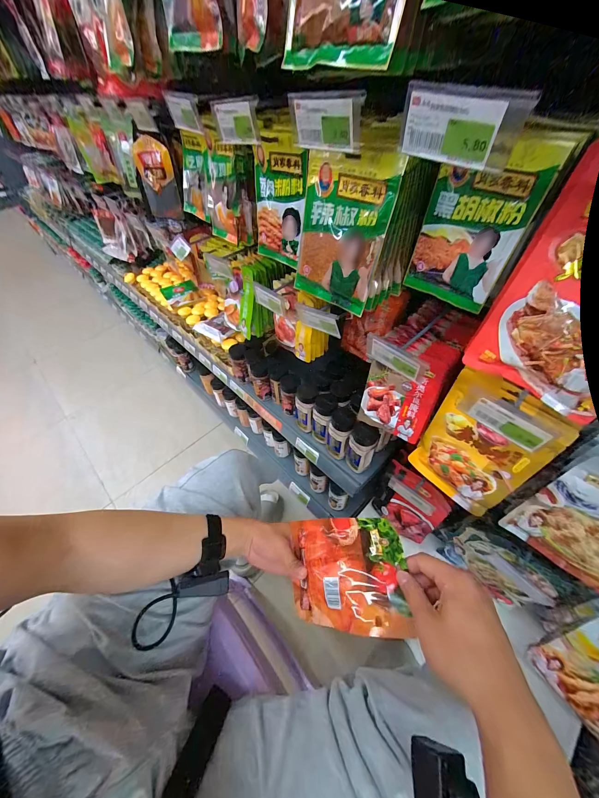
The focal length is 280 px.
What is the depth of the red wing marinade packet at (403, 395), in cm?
50.6
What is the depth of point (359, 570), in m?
0.345
